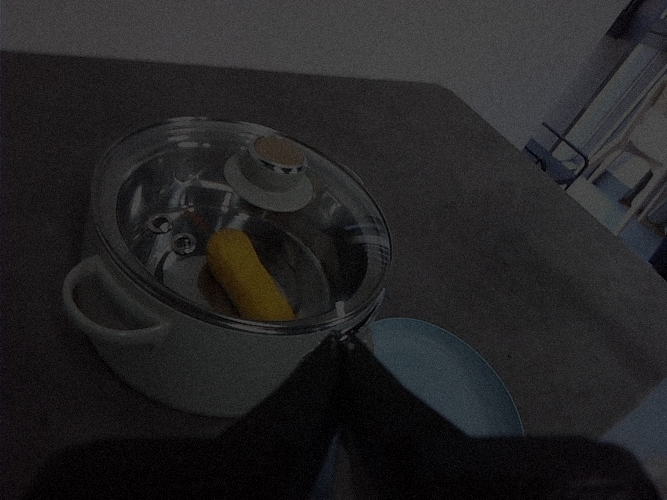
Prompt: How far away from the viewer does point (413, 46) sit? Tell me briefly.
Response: The z-distance from the camera to point (413, 46) is 101.8 cm.

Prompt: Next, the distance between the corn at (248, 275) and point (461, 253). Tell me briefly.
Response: The vector from the corn at (248, 275) to point (461, 253) has a length of 38.0 cm.

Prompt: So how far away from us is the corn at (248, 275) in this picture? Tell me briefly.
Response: Measured from the camera, the corn at (248, 275) is 40.9 cm away.

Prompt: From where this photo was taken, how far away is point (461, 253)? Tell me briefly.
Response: From the viewpoint of this photo, point (461, 253) is 69.0 cm away.

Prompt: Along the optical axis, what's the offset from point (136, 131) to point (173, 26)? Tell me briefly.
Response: Point (173, 26) is more remote from the camera than point (136, 131) by 34.1 cm.

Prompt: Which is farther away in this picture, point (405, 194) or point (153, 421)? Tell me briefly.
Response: For point (405, 194) versus point (153, 421), the deeper object is point (405, 194).

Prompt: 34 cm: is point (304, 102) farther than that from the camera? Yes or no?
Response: Yes

